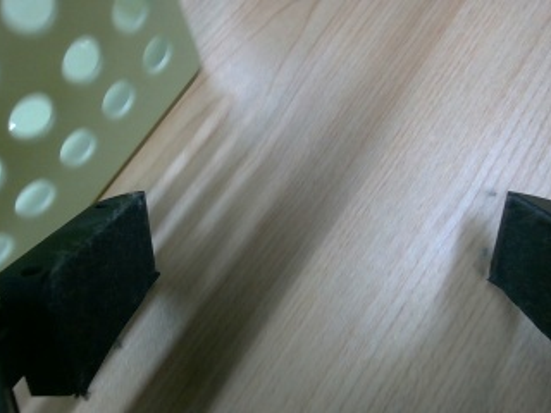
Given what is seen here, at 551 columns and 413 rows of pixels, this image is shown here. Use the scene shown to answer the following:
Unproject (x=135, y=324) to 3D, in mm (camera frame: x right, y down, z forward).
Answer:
(-38, 32, 101)

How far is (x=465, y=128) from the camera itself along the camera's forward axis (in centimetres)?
10.7

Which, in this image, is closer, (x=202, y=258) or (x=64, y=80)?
(x=64, y=80)

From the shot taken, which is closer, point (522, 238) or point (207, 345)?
point (522, 238)

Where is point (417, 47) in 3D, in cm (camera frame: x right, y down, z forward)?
(4.4, -5.0, 11.4)

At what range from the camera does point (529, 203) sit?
0.246 ft

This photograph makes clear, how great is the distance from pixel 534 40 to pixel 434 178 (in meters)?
0.056

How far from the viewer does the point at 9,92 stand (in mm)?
68

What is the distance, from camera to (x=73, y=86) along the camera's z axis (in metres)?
0.079

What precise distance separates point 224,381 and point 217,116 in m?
0.075

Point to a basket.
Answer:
(19,112)

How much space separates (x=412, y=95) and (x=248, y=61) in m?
0.052

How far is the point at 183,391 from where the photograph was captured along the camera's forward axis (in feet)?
0.316

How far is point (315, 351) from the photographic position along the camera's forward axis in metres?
0.096

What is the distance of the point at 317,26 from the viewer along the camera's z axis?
0.119m

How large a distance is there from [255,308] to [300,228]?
0.082 feet

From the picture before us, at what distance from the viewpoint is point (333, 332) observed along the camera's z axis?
0.097m

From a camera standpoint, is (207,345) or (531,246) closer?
(531,246)
